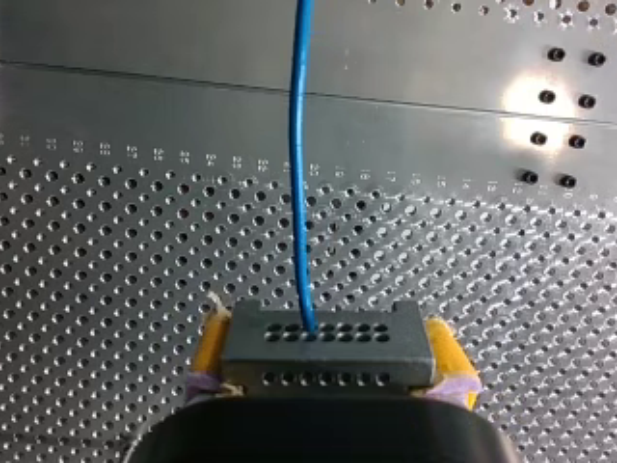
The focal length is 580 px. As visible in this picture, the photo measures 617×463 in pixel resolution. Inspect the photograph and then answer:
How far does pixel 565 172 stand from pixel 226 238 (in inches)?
10.67

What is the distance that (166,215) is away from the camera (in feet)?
1.52

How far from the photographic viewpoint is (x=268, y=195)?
457mm

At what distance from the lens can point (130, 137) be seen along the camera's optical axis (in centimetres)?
44.6

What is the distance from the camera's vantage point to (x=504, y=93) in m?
0.43

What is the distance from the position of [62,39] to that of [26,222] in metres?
0.14

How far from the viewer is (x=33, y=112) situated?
1.448 ft

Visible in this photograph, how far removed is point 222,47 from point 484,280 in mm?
275

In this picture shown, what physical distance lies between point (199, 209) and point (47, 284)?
0.472 feet

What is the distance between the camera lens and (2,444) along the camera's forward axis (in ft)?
1.72

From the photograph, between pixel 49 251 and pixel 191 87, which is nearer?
pixel 191 87

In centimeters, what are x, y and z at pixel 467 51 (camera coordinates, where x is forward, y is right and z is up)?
(42.5, 11.6, 13.1)

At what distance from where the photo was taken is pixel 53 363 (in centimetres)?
50.1

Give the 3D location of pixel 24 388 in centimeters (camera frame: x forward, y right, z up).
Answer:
(50.9, -24.7, -13.7)

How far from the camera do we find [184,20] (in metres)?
0.42

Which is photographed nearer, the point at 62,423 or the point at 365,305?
the point at 365,305

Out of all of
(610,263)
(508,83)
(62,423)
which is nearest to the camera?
(508,83)

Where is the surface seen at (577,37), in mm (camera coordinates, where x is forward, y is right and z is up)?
(421, 194, 140)

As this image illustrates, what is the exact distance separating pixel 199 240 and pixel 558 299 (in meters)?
0.30

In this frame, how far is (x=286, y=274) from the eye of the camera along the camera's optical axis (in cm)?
47.6

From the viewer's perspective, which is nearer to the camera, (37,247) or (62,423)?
(37,247)

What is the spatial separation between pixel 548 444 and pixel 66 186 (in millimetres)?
470

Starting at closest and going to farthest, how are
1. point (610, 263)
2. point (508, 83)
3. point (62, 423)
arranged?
point (508, 83) → point (610, 263) → point (62, 423)
